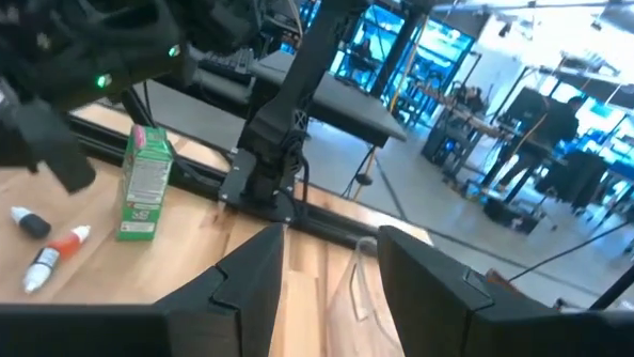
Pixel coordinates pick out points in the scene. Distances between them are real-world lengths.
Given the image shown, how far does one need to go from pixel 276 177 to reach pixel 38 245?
1.029 feet

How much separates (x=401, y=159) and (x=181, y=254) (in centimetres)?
453.9

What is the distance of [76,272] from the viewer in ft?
1.131

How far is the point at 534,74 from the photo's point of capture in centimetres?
454.1

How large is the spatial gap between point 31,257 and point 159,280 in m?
0.125

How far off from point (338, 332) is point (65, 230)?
13.54 inches

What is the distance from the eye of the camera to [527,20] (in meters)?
4.449

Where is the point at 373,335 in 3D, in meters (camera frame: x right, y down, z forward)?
(0.073, 0.204, 0.453)

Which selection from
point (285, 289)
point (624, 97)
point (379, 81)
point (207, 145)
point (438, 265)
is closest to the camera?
point (438, 265)

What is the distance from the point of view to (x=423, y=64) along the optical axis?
500.5cm

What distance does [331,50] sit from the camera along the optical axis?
479 mm

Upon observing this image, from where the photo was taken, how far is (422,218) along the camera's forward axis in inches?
126.79

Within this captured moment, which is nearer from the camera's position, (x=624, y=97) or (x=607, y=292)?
(x=607, y=292)

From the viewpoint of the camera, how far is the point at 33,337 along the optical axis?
33 mm

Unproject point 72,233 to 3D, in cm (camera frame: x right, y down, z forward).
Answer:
(-26.6, 6.0, 36.5)

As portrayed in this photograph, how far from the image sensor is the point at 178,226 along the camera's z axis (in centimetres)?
47.1

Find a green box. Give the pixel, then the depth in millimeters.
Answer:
[143,186], 378 millimeters

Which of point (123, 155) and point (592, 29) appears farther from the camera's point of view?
point (592, 29)
